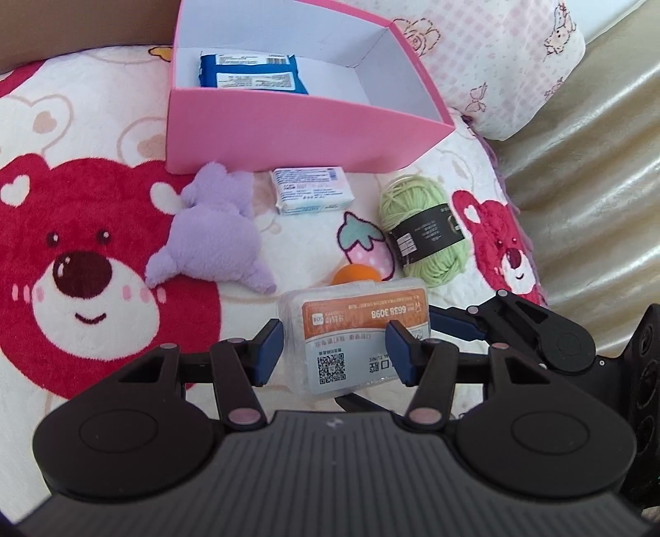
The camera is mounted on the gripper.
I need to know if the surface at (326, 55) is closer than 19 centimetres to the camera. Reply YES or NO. NO
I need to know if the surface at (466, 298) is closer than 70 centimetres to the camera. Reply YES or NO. YES
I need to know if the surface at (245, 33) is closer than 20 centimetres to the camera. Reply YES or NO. NO
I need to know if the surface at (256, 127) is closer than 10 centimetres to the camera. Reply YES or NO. NO
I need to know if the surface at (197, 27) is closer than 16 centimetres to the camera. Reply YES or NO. NO
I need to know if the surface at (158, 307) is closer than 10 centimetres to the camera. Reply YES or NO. NO
